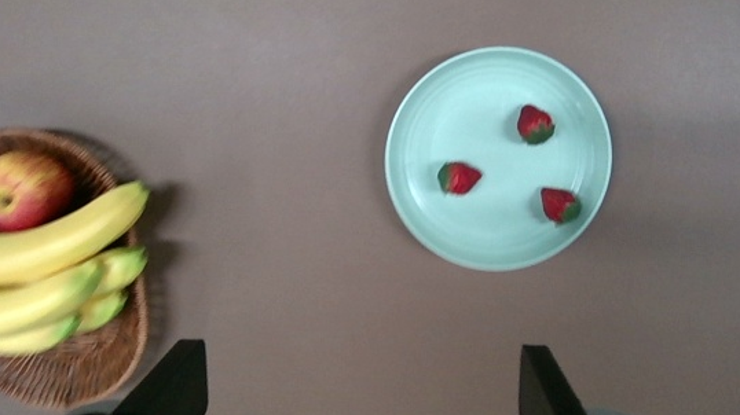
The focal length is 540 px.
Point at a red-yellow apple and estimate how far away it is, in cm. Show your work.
Position in the image: (15, 187)
Edges: (11, 151), (29, 228)
Size in the image = sqrt((29 - 11)^2 + (228 - 151)^2) = 79 px
Real size ≈ 6.9 cm
Depth = focal length * real size / size in the image = 540 * 6.9 / 79 = 47.2 cm
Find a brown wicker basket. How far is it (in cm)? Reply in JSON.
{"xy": [85, 353], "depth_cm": 54.2}
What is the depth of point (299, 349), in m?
0.54
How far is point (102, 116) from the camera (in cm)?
51.0
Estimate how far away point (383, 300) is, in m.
0.53
